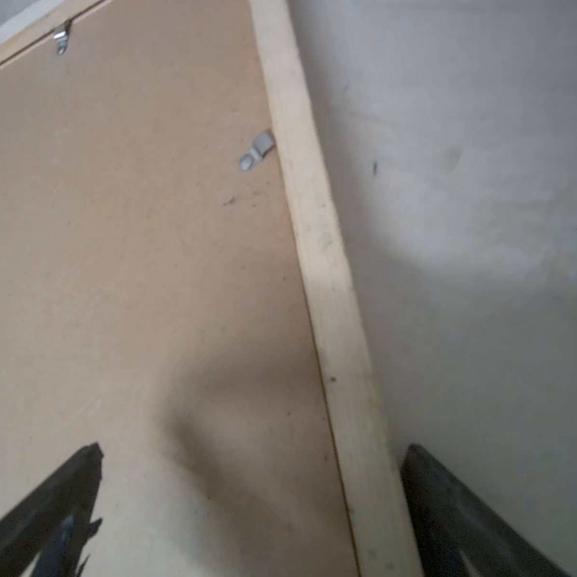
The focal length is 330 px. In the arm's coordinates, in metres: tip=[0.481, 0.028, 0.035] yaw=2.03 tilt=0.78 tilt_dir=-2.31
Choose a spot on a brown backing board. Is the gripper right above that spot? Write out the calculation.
Brown backing board: at (18, 275)
Where the gripper would land: (260, 458)
Error right in the picture ≈ -0.120 m
Error up in the picture ≈ 0.069 m
Picture right, in the arm's axes = (cos(yaw), sin(yaw)) = (cos(2.03), sin(2.03)) = (-0.443, 0.896)
Picture up, in the arm's axes = (-sin(yaw), cos(yaw)) = (-0.896, -0.443)
Move = error right × picture right + error up × picture up = -0.120 × (-0.443, 0.896) + 0.069 × (-0.896, -0.443) = (-0.009, -0.138) m
Target = tip + move = (0.481, 0.028) + (-0.009, -0.138) = (0.472, -0.110) m
Length of the move = √((-0.009)² + (-0.138)²) = 0.138 m
Lined up (within 0.02 m)? 0.138 ≥ 0.02, so no
